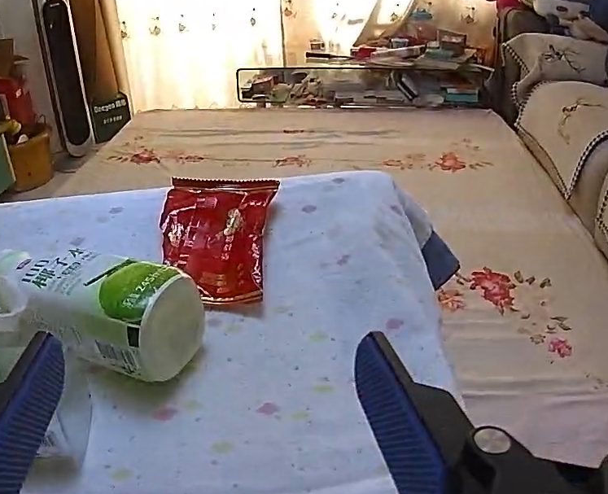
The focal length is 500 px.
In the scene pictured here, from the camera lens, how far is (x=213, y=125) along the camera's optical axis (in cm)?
222.2

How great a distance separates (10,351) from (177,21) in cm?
268.8

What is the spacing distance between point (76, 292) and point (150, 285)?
40 millimetres

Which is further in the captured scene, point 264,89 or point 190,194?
point 264,89

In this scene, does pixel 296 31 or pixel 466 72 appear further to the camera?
pixel 296 31

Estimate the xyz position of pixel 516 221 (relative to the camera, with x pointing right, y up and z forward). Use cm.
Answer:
(63.1, 6.5, 138.4)

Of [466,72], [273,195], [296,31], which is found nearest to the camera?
[273,195]

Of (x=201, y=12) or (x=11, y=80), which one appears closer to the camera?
(x=11, y=80)

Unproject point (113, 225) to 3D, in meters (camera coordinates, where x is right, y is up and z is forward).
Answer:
(-0.138, 0.015, 0.347)

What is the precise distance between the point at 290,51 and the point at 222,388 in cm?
260.0

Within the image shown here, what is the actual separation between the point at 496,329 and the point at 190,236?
86.7cm

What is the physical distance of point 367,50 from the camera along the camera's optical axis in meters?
2.40

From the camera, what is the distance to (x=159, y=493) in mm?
192

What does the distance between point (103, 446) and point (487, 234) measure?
128.0 cm

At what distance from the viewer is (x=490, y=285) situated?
1145 mm

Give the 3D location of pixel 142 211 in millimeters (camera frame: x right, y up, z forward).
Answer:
(-120, 26, 359)

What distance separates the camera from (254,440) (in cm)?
21.9

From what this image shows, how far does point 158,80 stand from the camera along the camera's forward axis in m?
2.67

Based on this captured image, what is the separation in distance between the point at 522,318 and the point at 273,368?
0.94m

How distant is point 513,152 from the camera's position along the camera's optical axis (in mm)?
1797

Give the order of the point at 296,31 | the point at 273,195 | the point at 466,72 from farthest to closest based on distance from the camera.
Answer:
the point at 296,31 > the point at 466,72 > the point at 273,195

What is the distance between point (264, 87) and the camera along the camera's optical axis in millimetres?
2428

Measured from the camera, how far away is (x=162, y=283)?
0.23 metres
